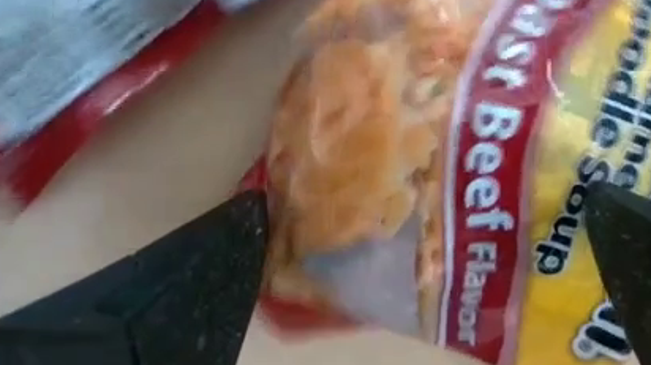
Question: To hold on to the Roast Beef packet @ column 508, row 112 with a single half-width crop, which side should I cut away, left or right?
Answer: left

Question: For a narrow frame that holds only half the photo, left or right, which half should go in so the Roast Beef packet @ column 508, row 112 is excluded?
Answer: left

